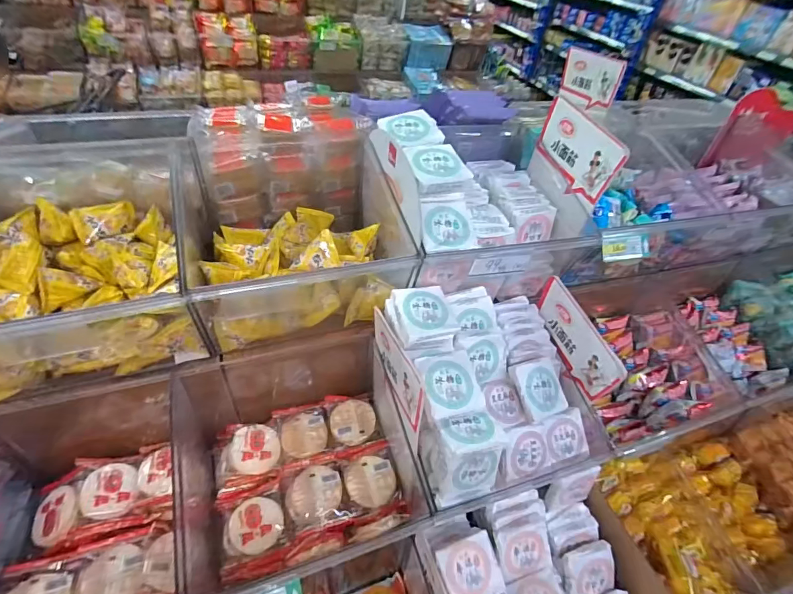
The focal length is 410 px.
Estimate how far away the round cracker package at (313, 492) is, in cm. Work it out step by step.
Edges: (313, 465), (313, 524)
True span ≈ 8.9 cm
Apparent span = 524 - 465 = 59 px
Depth = focal length * true span / apparent span = 410 * 8.9 / 59 = 61.8 cm
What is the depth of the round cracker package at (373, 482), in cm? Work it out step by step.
Edges: (370, 455), (370, 509)
True span ≈ 8.5 cm
Apparent span = 509 - 455 = 54 px
Depth = focal length * true span / apparent span = 410 * 8.5 / 54 = 64.5 cm
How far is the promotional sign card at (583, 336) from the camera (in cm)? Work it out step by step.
Edges: (543, 287), (614, 390)
True span ≈ 20.5 cm
Apparent span = sqrt((614 - 543)^2 + (390 - 287)^2) = 125 px
Depth = focal length * true span / apparent span = 410 * 20.5 / 125 = 67.2 cm
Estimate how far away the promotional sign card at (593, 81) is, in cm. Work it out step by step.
Edges: (562, 72), (618, 88)
True span ≈ 14.2 cm
Apparent span = sqrt((618 - 562)^2 + (88 - 72)^2) = 58 px
Depth = focal length * true span / apparent span = 410 * 14.2 / 58 = 100.4 cm
